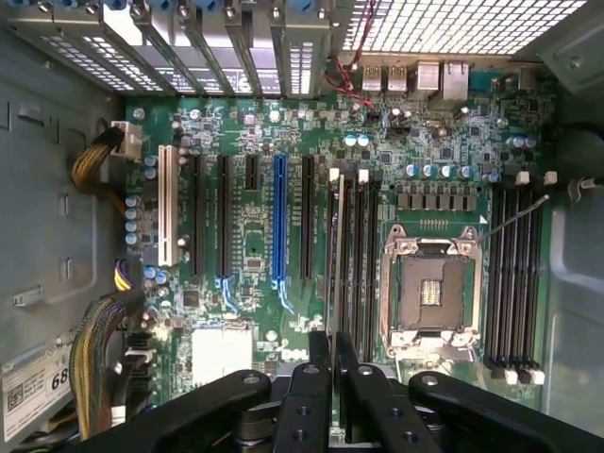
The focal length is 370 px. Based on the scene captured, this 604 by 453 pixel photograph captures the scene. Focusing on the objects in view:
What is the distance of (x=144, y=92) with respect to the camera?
10.35 inches

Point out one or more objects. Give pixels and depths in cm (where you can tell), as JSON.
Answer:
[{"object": "empty processor socket", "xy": [428, 288], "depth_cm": 28.1}, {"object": "ram", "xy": [335, 246]}]

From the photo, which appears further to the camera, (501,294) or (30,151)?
(501,294)

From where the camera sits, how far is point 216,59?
0.675ft

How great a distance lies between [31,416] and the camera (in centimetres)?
19.5

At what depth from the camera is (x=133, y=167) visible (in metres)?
0.274

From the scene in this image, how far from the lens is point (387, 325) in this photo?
11.11 inches

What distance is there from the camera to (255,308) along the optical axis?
282mm

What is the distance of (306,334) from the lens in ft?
0.930

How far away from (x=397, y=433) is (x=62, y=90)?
243 mm

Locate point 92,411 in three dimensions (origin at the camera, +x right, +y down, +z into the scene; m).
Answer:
(-0.117, 0.100, 0.205)

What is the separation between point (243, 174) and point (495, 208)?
0.624 ft

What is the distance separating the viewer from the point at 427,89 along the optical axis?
0.810 feet

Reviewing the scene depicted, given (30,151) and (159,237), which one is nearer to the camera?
(30,151)

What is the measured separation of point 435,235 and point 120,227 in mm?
237

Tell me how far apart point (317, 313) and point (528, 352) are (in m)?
0.164

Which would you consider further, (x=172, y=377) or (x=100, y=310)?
(x=172, y=377)

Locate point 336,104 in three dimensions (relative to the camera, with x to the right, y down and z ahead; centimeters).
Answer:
(2.6, -9.4, 27.4)
